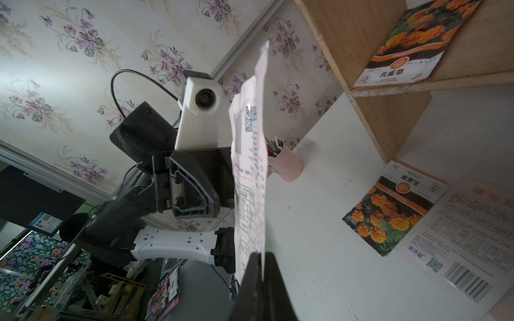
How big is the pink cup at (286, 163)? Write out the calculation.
Physical size ≈ 8.4 cm
Edge pixels: (278, 174), (295, 154)
Size in the image = √((295 - 278)² + (174 - 154)²) = 26 px
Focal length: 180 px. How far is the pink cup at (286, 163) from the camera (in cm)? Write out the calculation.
Distance = focal length · physical size / size in the image = 180 · 8.4 / 26 = 58.2 cm
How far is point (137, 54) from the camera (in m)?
0.535
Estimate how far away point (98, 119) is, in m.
0.557
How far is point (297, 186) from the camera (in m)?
0.591
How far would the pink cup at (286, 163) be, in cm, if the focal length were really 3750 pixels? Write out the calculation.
Distance = focal length · physical size / size in the image = 3750 · 8.4 / 26 = 1211.5 cm
